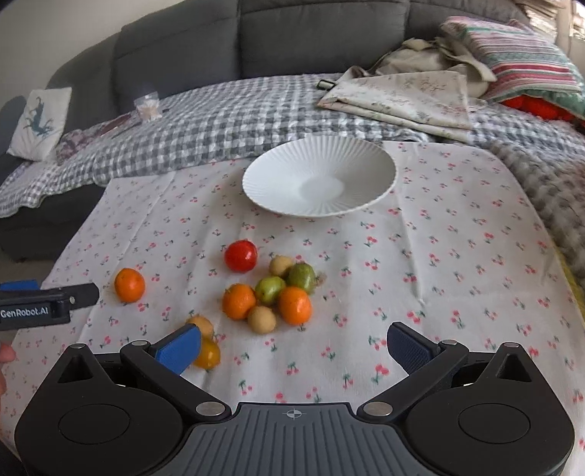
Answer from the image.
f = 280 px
How far does the spot at (510, 274) sit from the spot at (324, 358) in meters? Digits only.
=> 0.23
How far does the spot at (469, 263) sit from the spot at (374, 345) in meters? Digits only.
=> 0.15
How far does the spot at (281, 131) sit from the spot at (169, 179) in meters? Digits only.
=> 0.24
Has the spot at (169, 179) got more than 0.28 m of space between it and the camera? True or false?
=> True.
